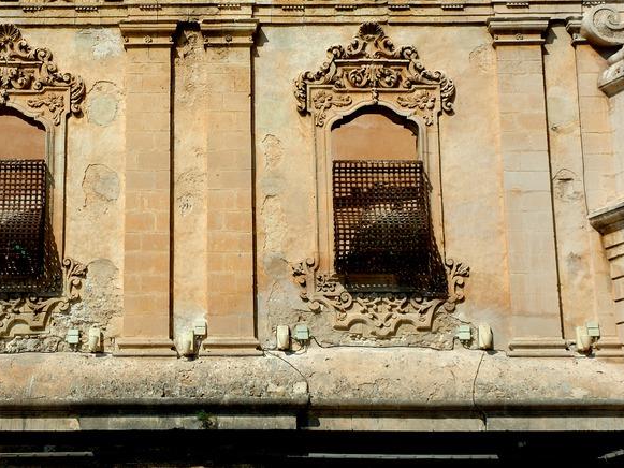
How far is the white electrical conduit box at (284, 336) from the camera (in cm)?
1507.0
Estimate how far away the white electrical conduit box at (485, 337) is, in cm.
1508.6
